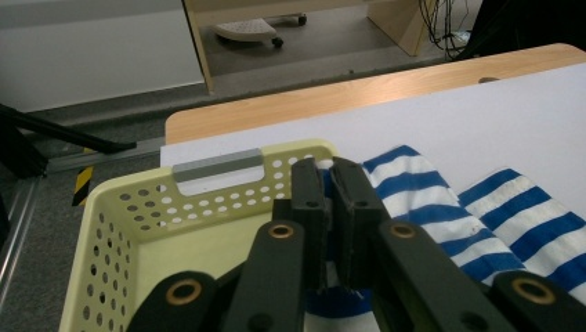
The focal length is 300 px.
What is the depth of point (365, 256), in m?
0.080
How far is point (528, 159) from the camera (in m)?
0.373
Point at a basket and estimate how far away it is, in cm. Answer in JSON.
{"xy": [158, 231], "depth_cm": 29.6}
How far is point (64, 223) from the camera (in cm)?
102.5
